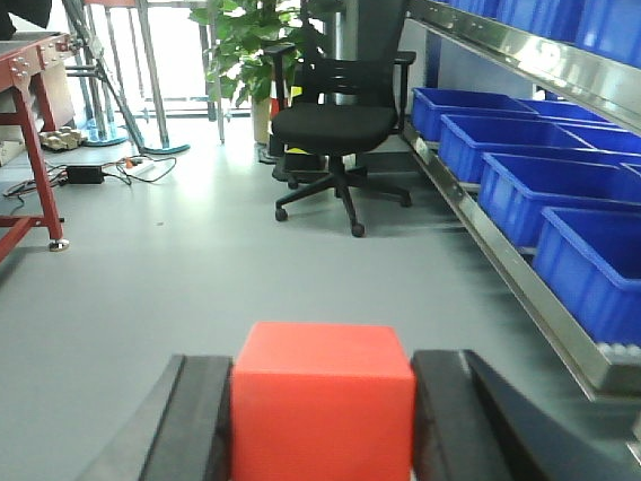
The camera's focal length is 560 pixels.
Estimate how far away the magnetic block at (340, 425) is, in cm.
10.1
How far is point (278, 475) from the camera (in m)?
0.10
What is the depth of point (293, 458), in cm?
10.3
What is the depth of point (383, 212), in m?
2.56
